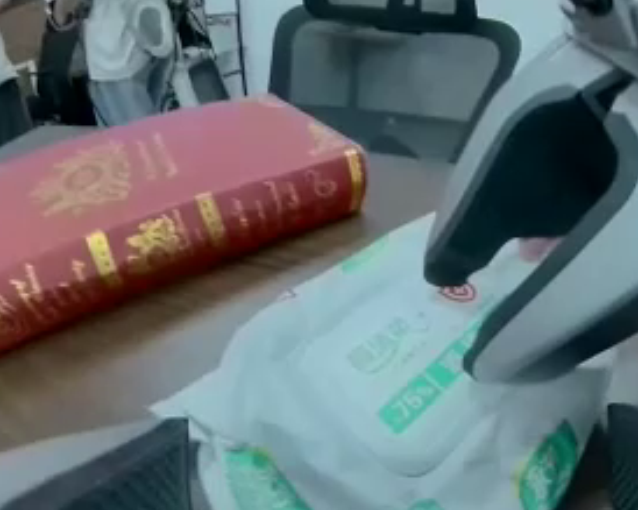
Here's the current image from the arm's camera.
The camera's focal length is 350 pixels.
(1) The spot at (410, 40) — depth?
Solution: 61.2 centimetres
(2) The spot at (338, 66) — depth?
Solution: 68.1 centimetres
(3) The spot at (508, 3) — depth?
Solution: 193.1 centimetres
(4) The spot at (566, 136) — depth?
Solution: 11.4 centimetres
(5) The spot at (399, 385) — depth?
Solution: 11.2 centimetres
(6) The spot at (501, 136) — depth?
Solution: 12.3 centimetres
